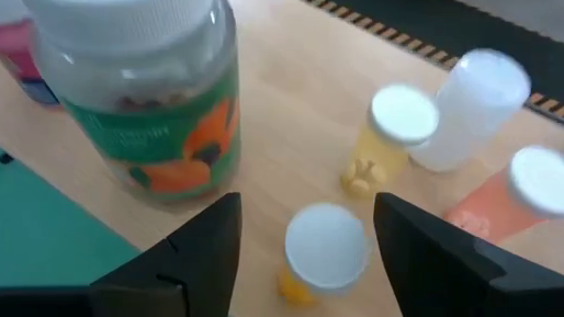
Work out how much farther the pale white bottle at [472, 104] lies from the camera than the surface at [194, 223] does.
=> Around 76 mm, I think.
Work out how much farther the yellowish bottle at [390, 137] lies from the camera than the surface at [71, 29] does.
=> Around 49 mm, I think.
Work out how much farther the pink bottle at [0, 22] lies from the camera than the surface at [179, 270] does.
=> Around 84 mm, I think.
